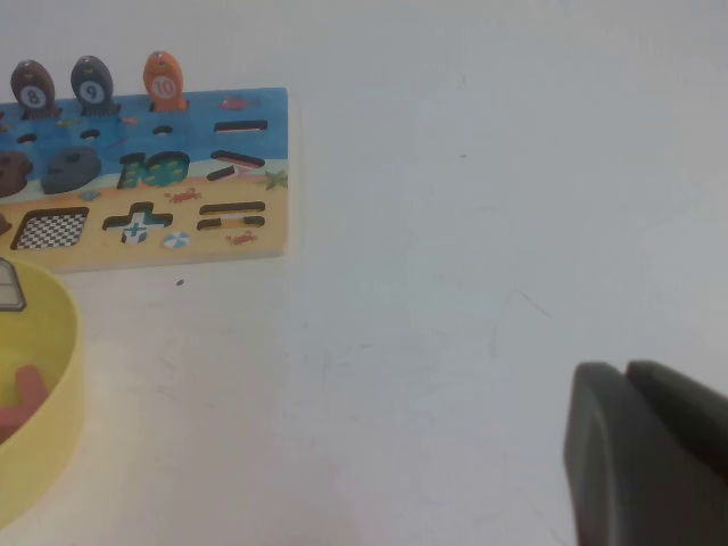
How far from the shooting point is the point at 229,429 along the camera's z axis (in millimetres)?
273

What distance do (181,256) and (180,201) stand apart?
0.048 meters

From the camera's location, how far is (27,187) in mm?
400

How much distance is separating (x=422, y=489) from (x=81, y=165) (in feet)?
0.949

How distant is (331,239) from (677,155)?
0.715ft

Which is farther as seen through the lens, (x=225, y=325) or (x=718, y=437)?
(x=225, y=325)

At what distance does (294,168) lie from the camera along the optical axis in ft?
1.365

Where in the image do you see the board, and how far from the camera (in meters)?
[267, 125], 0.449 meters

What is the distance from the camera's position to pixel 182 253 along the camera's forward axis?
1.161 feet

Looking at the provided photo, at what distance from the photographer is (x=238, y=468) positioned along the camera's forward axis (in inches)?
10.22

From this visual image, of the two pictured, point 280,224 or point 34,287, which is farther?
point 280,224

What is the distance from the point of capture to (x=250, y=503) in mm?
248

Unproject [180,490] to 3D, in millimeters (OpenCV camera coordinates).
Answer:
(-64, 77, 253)

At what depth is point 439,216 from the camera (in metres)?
0.375

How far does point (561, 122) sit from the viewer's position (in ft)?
1.471

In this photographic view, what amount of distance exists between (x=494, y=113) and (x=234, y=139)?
173mm

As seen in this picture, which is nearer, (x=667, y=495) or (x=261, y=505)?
(x=667, y=495)

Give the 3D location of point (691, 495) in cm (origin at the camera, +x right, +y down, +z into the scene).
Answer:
(3.6, 2.3, 7.3)
